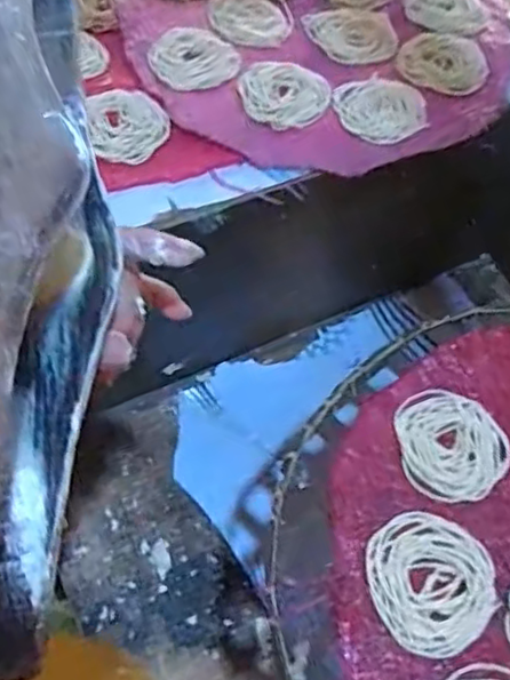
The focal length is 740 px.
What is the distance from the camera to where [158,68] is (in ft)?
1.904

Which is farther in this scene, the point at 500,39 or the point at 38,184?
the point at 500,39

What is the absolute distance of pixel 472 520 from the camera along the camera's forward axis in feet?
1.510

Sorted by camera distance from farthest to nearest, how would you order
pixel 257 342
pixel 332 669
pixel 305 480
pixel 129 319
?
pixel 257 342, pixel 305 480, pixel 332 669, pixel 129 319

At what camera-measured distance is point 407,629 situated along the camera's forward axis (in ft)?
1.378

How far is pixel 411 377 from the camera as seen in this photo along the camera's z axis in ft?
1.678

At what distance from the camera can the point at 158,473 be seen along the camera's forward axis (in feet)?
2.222

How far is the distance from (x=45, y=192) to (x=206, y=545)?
18.76 inches

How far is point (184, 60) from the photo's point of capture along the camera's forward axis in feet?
1.917

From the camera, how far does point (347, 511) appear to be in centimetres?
45.7

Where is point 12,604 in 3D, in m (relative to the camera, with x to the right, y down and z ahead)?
(-0.079, 0.085, 0.243)

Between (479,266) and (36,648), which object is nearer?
(36,648)

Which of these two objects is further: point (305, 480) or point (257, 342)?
point (257, 342)

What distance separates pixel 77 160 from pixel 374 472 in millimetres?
304

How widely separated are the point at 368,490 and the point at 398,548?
0.124ft

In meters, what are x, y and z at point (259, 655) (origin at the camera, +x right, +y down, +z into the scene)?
(0.003, 0.253, 0.607)

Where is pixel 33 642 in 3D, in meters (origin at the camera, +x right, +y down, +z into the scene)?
(-0.071, 0.097, 0.240)

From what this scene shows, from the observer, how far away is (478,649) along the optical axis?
0.422 metres

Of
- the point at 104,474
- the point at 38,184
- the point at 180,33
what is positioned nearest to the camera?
the point at 38,184

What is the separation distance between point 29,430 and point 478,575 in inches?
11.52

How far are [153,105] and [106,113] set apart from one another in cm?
3.6

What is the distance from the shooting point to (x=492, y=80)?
24.45 inches

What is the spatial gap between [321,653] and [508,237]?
46.6 cm
